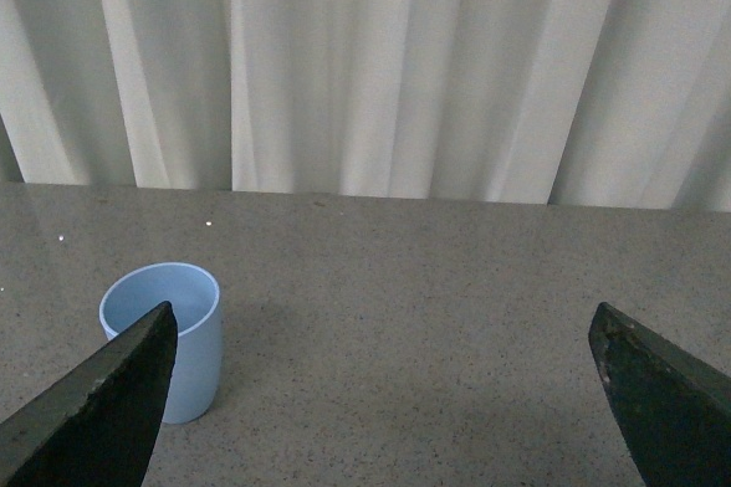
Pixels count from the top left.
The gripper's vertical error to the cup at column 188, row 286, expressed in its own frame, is 16.2 centimetres down.
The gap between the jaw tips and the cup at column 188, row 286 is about 29.5 centimetres.
